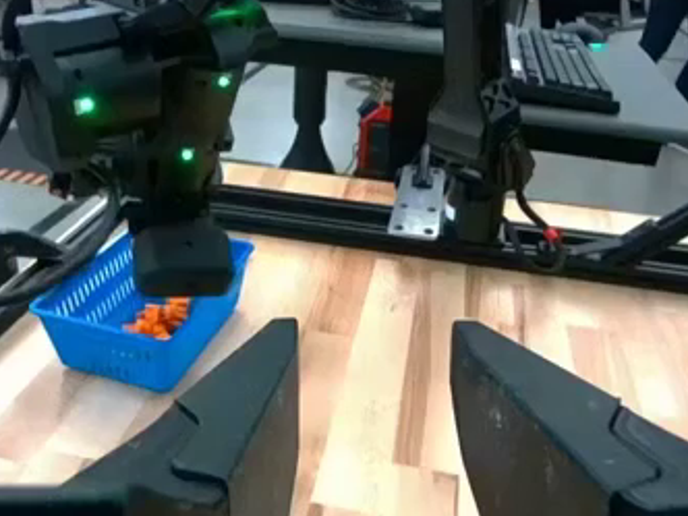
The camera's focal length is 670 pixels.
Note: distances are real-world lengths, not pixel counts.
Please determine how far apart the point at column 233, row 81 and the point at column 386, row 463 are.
The actual distance between the point at column 233, row 81 and the point at column 386, row 463 is close to 25.7 cm.

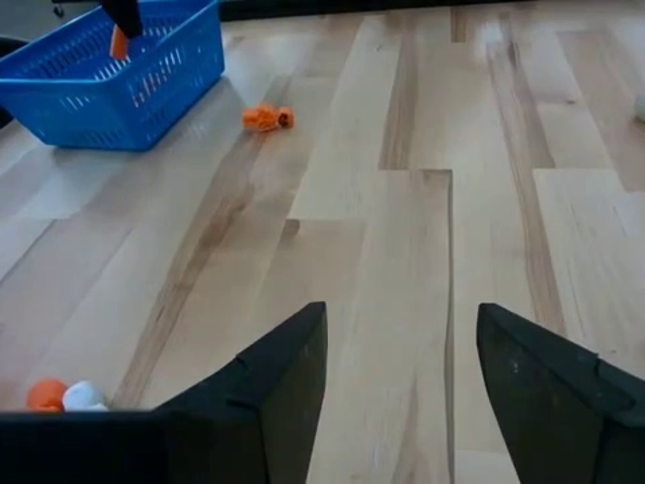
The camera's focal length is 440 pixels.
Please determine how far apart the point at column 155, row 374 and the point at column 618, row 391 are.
The actual distance between the point at column 155, row 374 and the point at column 618, row 391 is close to 16.8 cm.

